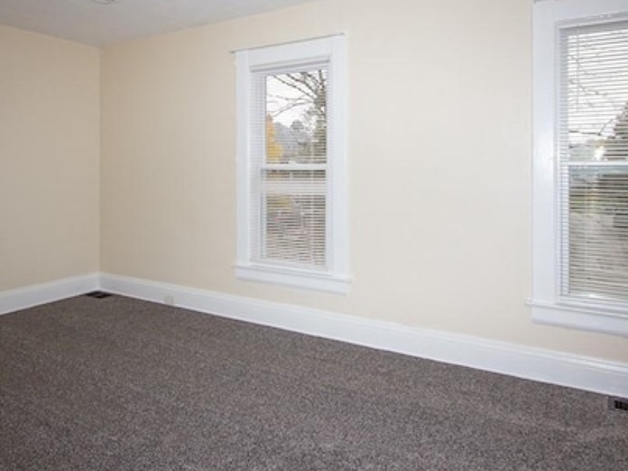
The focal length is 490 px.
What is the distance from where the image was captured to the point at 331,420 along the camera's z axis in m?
2.51

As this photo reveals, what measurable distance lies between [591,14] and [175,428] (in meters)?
3.14

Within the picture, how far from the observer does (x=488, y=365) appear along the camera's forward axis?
3157 mm

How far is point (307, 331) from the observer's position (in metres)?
3.83

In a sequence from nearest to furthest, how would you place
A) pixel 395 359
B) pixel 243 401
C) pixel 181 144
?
pixel 243 401, pixel 395 359, pixel 181 144

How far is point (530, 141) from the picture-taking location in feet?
9.68

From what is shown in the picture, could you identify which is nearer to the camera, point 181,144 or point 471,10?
point 471,10

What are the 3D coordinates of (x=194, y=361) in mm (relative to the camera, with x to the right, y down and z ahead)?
(-800, 828, 3254)

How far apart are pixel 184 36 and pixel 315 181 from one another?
1.87m

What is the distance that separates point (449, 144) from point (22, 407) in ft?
9.54

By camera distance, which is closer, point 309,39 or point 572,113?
point 572,113

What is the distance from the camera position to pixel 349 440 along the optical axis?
2324 millimetres

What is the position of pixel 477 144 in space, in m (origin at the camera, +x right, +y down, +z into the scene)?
(1.03, -0.58, 3.10)

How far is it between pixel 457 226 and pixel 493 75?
0.97 metres

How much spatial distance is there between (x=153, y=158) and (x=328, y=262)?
6.80 ft

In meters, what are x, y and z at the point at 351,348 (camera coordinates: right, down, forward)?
(0.26, 0.80, 3.53)

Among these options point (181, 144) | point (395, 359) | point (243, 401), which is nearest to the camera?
point (243, 401)

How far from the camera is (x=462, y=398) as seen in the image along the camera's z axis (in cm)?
277

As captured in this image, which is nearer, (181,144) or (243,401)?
(243,401)

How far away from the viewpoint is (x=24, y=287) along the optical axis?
14.5ft

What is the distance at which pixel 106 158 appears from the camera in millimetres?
4939

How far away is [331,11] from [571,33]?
5.28 feet

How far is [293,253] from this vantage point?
156 inches
